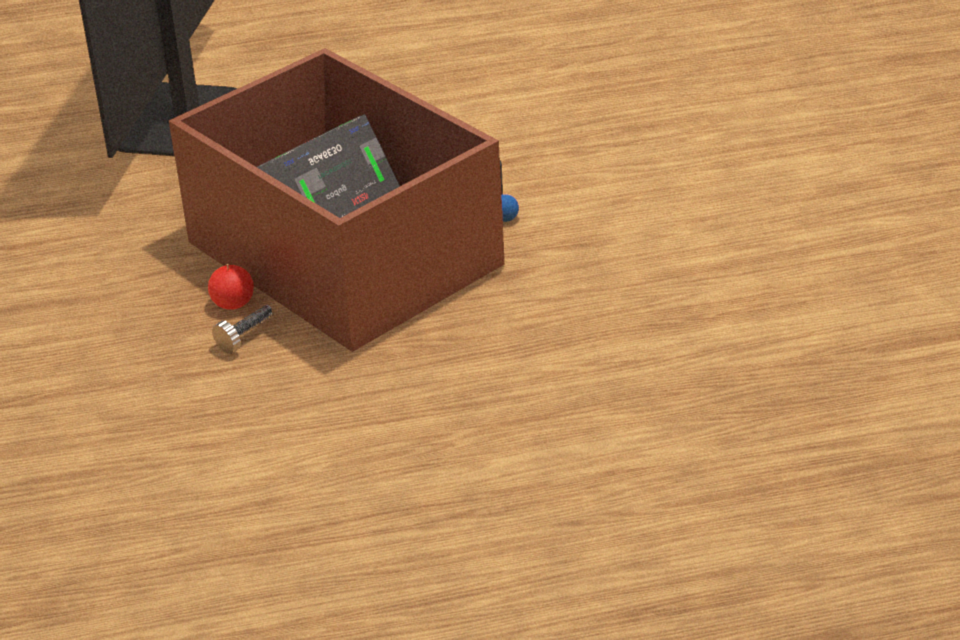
The distance from the camera to the monitor located at 139,66 is three hundred nineteen centimetres.
The distance separating the monitor located at 139,66 and the bolt located at 233,332 is roughly fifty-eight centimetres.
Between the point at 347,105 and the point at 202,473, the nearer to the camera turns out to be the point at 202,473.
A straight line from the point at 268,197 to the point at 352,270 would be seventeen centimetres long.
The distance from the camera to the bolt located at 233,332 is two hundred eighty-four centimetres.
The point at 139,66 lies at roughly three hundred nineteen centimetres from the camera.
Looking at the point at 425,93 and the point at 352,270, what sits nearer the lens is the point at 352,270.
